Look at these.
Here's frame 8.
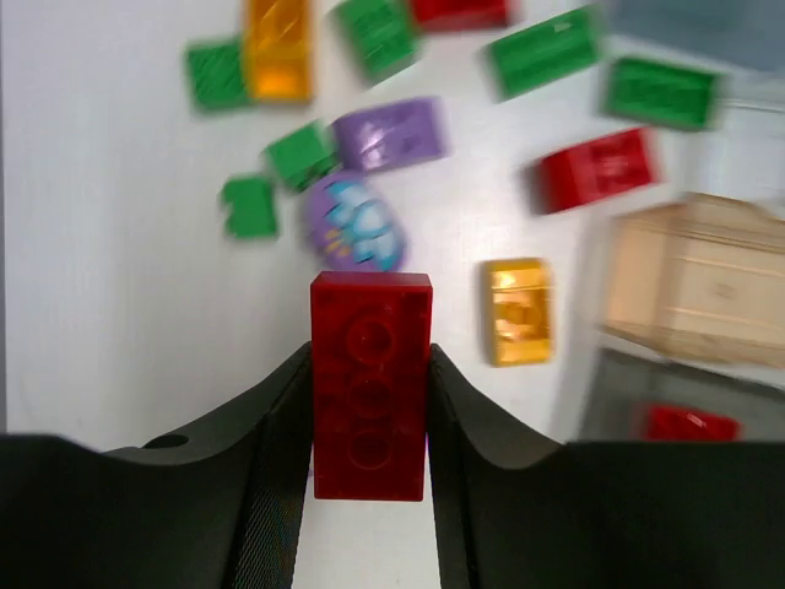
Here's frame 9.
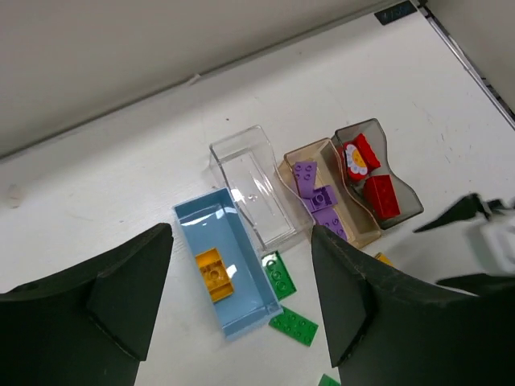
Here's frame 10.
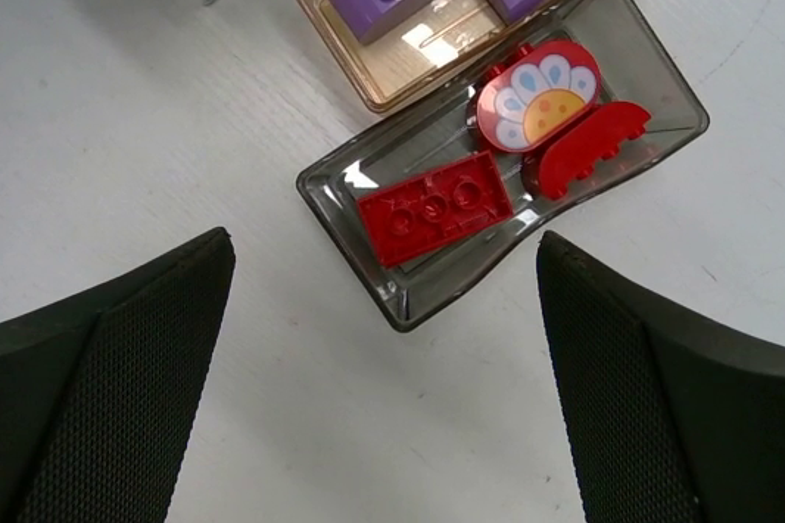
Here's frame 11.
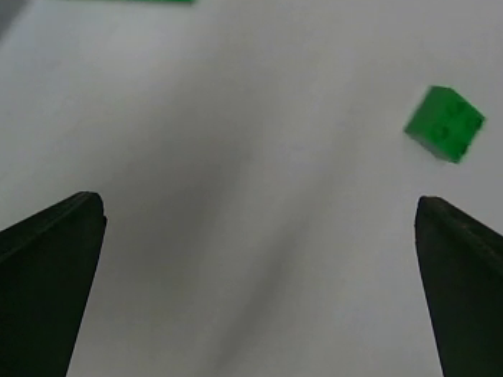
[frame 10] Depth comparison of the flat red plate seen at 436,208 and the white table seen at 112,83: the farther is the white table.
